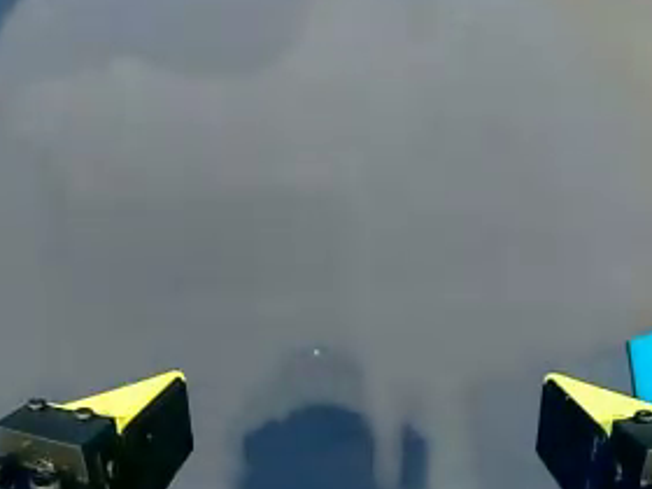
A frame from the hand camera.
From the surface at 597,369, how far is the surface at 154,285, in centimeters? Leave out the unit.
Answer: 34.2
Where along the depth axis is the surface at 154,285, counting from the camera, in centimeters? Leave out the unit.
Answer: 34.9
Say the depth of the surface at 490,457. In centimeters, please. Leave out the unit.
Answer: 31.6
